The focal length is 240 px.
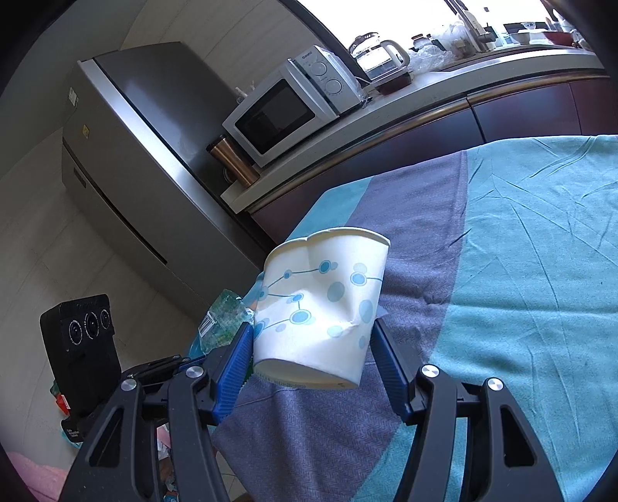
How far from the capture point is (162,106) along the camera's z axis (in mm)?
590

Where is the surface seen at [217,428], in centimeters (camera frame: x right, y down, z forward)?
(-10.3, 17.8, 20.2)

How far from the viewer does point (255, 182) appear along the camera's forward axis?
2.393 ft

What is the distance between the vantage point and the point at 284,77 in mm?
530

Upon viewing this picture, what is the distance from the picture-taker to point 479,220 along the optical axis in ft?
0.58

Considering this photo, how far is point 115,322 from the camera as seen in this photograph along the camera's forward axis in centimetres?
103.8

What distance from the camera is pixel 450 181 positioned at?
0.775ft

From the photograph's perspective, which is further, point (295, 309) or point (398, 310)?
point (398, 310)

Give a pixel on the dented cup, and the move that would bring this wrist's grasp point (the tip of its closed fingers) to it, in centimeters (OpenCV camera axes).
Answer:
[321, 309], offset (0.4, -1.7, -2.2)

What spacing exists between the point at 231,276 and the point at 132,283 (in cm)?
86.4

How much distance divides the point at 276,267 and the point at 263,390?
5.51 inches

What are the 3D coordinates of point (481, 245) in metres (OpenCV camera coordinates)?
(0.143, -0.018, 0.160)

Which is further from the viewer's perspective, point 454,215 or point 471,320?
point 454,215

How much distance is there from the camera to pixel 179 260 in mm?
930

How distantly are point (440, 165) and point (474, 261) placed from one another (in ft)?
0.59

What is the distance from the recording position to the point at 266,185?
0.66m

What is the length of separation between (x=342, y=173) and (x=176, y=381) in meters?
0.59

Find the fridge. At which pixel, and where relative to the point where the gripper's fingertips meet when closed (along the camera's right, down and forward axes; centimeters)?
(128,162), offset (-63.9, -40.2, 45.5)

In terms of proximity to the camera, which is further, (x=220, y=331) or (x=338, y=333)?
(x=220, y=331)
